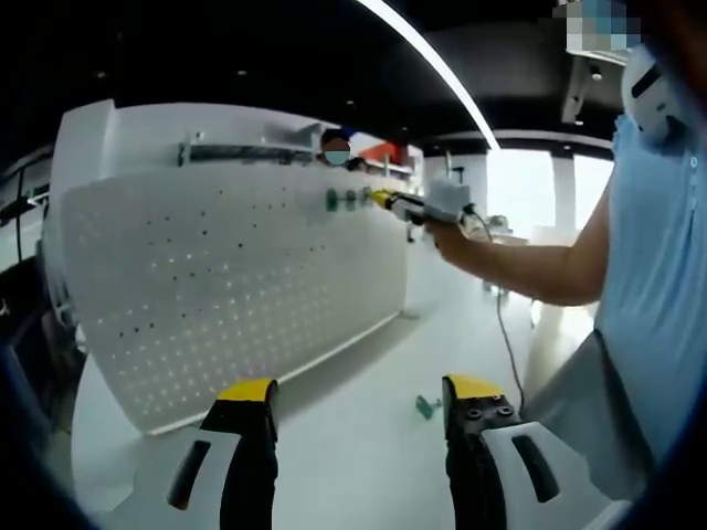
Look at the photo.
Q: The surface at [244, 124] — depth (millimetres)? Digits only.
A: 2248
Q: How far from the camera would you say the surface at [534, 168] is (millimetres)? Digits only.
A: 3589
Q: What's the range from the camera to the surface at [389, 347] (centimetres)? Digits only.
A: 50.2
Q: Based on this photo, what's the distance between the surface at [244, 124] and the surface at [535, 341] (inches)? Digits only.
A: 128.1
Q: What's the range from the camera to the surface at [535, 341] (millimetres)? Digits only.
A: 440
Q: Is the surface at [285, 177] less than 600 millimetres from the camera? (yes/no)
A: yes
